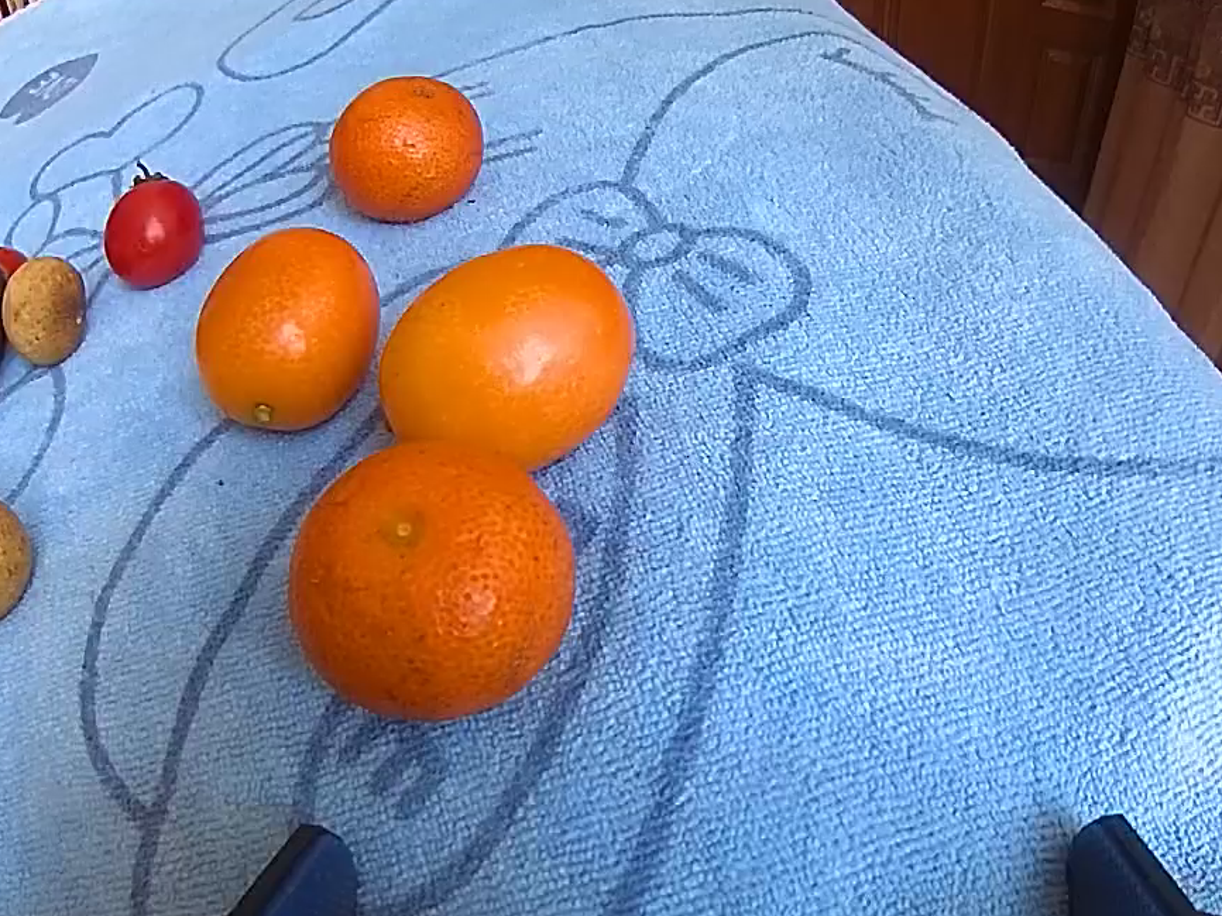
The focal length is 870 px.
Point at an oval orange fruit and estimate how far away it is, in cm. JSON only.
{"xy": [432, 573], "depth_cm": 10.0}
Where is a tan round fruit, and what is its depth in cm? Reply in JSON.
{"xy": [48, 287], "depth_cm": 15.9}
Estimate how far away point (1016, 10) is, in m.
1.02
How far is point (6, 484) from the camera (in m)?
0.15
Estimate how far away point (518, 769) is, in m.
0.11
